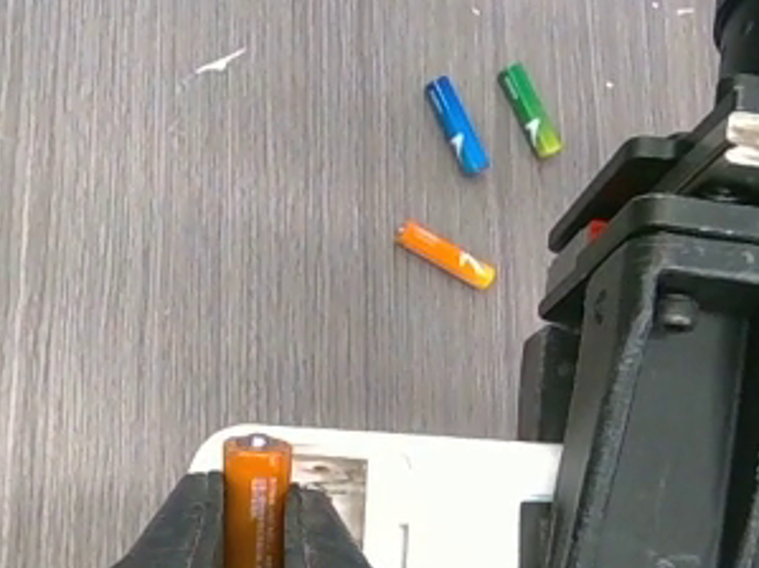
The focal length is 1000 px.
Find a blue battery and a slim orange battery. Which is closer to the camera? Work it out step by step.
Blue battery: pixel (445, 100), depth ≈ 41.3 cm
Slim orange battery: pixel (252, 457), depth ≈ 14.0 cm
Depths: 14.0 < 41.3
Closer to the camera: slim orange battery
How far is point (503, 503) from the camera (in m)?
0.14
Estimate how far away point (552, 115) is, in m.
0.44
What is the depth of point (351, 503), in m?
0.15
